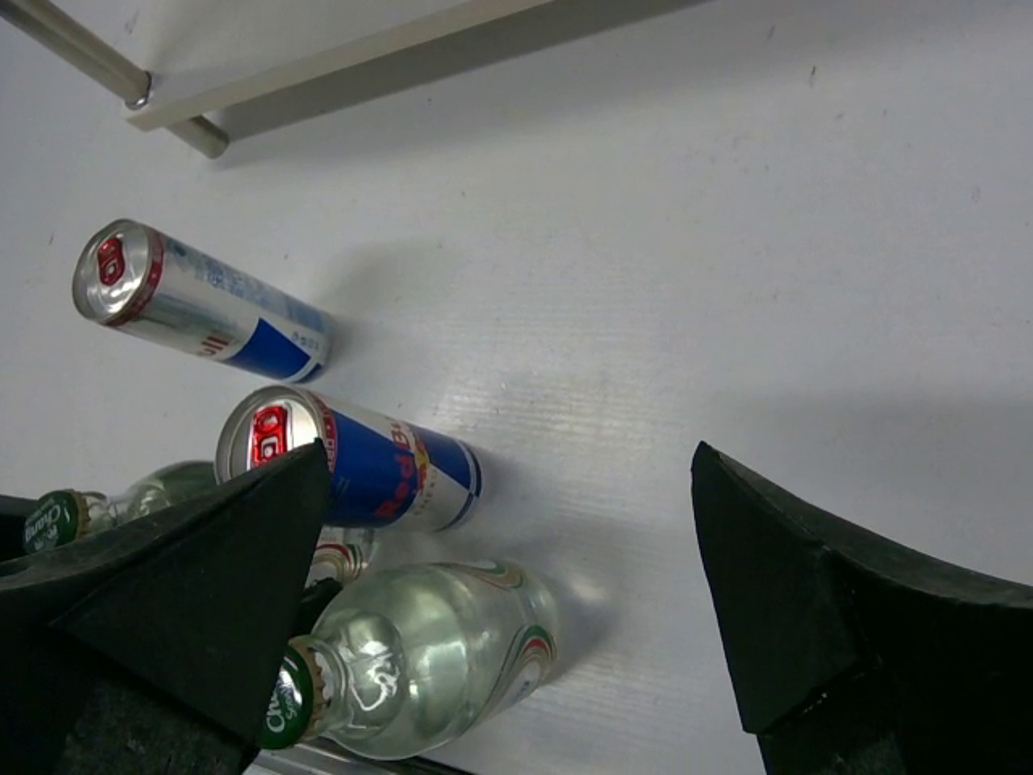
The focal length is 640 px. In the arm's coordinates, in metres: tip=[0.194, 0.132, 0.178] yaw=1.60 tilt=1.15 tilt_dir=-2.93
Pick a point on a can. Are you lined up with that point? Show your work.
Can: at (141, 283)
Spot straight below the gripper: (663, 500)
Error right in the picture ≈ -0.204 m
Error up in the picture ≈ 0.094 m
Picture right, in the arm's axes = (cos(yaw), sin(yaw)) = (cos(1.60), sin(1.60)) = (-0.029, 1.000)
Picture up, in the arm's axes = (-sin(yaw), cos(yaw)) = (-1.000, -0.029)
Move = error right × picture right + error up × picture up = -0.204 × (-0.029, 1.000) + 0.094 × (-1.000, -0.029) = (-0.088, -0.207) m
Goal = tip + move = (0.194, 0.132) + (-0.088, -0.207) = (0.106, -0.075) m
Distance to move = √((-0.088)² + (-0.207)²) = 0.225 m
Lined up (within 0.02 m)? 0.225 ≥ 0.02, so no
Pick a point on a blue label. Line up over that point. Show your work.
Blue label: at (270, 354)
Spot straight below the gripper: (663, 500)
Error right in the picture ≈ -0.210 m
Error up in the picture ≈ 0.083 m
Picture right, in the arm's axes = (cos(yaw), sin(yaw)) = (cos(1.60), sin(1.60)) = (-0.029, 1.000)
Picture up, in the arm's axes = (-sin(yaw), cos(yaw)) = (-1.000, -0.029)
Move = error right × picture right + error up × picture up = -0.210 × (-0.029, 1.000) + 0.083 × (-1.000, -0.029) = (-0.077, -0.212) m
Goal = tip + move = (0.194, 0.132) + (-0.077, -0.212) = (0.117, -0.080) m
Distance to move = √((-0.077)² + (-0.212)²) = 0.226 m
Already lined up (within 0.02 m)? 0.226 ≥ 0.02, so no
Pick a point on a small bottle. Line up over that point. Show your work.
Small bottle: at (422, 649)
Spot straight below the gripper: (663, 500)
Error right in the picture ≈ -0.054 m
Error up in the picture ≈ -0.053 m
Picture right, in the arm's axes = (cos(yaw), sin(yaw)) = (cos(1.60), sin(1.60)) = (-0.029, 1.000)
Picture up, in the arm's axes = (-sin(yaw), cos(yaw)) = (-1.000, -0.029)
Move = error right × picture right + error up × picture up = -0.054 × (-0.029, 1.000) + (-0.053) × (-1.000, -0.029) = (0.055, -0.052) m
Goal = tip + move = (0.194, 0.132) + (0.055, -0.052) = (0.249, 0.080) m
Distance to move = √(0.055² + (-0.052)²) = 0.076 m
Already lined up (within 0.02 m)? 0.076 ≥ 0.02, so no
